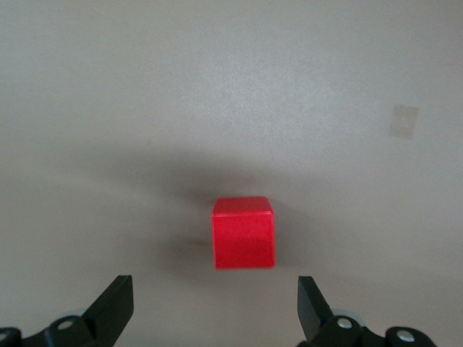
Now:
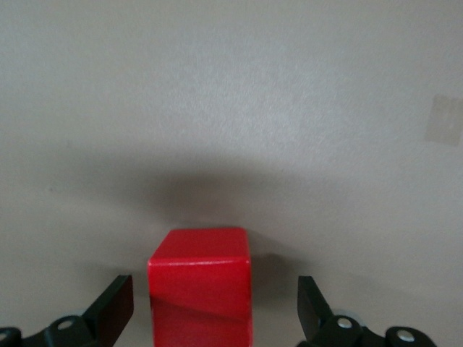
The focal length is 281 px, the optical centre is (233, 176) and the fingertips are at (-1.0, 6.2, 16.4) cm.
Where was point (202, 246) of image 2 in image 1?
[242, 207]
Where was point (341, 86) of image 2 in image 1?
[331, 99]
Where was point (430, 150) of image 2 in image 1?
[393, 142]
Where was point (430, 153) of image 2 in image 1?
[393, 145]
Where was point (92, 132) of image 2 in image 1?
[164, 133]
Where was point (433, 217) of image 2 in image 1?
[398, 189]
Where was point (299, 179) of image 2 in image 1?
[303, 164]
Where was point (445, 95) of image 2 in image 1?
[403, 104]
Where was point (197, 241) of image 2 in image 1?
[238, 204]
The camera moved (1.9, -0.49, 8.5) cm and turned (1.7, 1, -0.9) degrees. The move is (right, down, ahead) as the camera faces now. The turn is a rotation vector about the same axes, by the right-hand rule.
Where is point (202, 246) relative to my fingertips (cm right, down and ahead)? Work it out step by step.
Same point in image 1: (242, 207)
Lens distortion: small
Corrected for the turn = (242, 207) rotated by (-1.7, -1, 0.9) degrees = (237, 216)
Parallax in x = 237 − 202 = 35 px
Pixels from centre = 237 − 233 = 4 px
Depth = (focal length × move right − pixels from centre × move ahead) / parallax = (281 × 1.9 − 4 × 8.5) / 35 = (533.9 − 34) / 35 = 499.9 / 35 = 14.3 cm
Right of the camera = (x − centre x) × depth / focal length = (202 − 233) × 14.3 / 281 = -1.6 cm
Down from the camera = (y − centre y) × depth / focal length = (246 − 176) × 14.3 / 281 = 3.6 cm
From the fingertips = (right, down, depth) − fingertips = (-1.6, 3.6, 14.3) − (-1.0, 6.2, 16.4) = (-0.6, -2.6, -2.1) cm
Between the fingers? no
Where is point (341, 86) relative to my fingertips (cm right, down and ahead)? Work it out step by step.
Same point in image 1: (331, 99)
Lens distortion: small
Corrected for the turn = (331, 99) rotated by (-1.7, -1, 0.9) degrees = (326, 110)
Parallax in y = 110 − 86 = 24 px
Pixels from centre = 110 − 176 = -66 px
Depth = (focal length × move down − pixels from centre × move ahead) / parallax = (281 × (-0.49) − (-66) × 8.5) / 24 = (-137.69 − (-561)) / 24 = 423.31 / 24 = 17.6 cm
Right of the camera = (x − centre x) × depth / focal length = (341 − 233) × 17.6 / 281 = 6.8 cm
Down from the camera = (y − centre y) × depth / focal length = (86 − 176) × 17.6 / 281 = -5.6 cm
From the fingertips = (right, down, depth) − fingertips = (6.8, -5.6, 17.6) − (-1.0, 6.2, 16.4) = (7.8, -11.8, 1.2) cm
Between the fingers? no
